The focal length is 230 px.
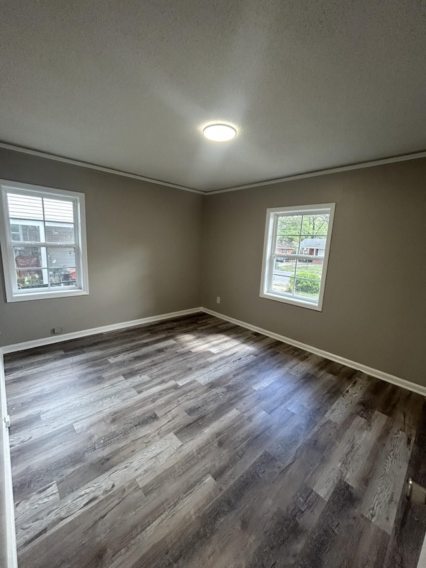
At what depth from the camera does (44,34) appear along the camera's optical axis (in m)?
1.20

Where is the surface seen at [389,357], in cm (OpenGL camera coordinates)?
(209, -87, -271)

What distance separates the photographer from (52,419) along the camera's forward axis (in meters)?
1.92

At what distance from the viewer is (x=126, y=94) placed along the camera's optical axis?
1.66 m

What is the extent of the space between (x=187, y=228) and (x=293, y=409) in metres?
3.62

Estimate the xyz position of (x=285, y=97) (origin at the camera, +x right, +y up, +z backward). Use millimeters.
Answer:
(514, 1325, -1621)

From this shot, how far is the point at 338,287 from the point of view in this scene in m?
3.07

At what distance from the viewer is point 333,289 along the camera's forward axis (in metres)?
3.13

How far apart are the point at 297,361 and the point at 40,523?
2.78 metres

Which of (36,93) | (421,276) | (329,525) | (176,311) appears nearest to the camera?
(329,525)

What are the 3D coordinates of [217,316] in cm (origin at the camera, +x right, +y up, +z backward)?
(9, -69, -484)

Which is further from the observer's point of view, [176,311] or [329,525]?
[176,311]

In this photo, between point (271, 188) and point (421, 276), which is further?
point (271, 188)

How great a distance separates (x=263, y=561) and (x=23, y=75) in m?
3.12

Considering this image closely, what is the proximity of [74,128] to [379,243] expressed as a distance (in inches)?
138

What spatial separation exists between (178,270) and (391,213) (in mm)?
3470

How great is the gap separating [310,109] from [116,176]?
2921 mm

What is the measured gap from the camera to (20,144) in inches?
106

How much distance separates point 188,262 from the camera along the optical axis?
15.8 ft

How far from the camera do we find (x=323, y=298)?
3221 mm

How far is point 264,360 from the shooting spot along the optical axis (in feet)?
10.1

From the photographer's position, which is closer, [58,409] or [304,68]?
[304,68]

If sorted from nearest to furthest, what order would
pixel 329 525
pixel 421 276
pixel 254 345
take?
1. pixel 329 525
2. pixel 421 276
3. pixel 254 345
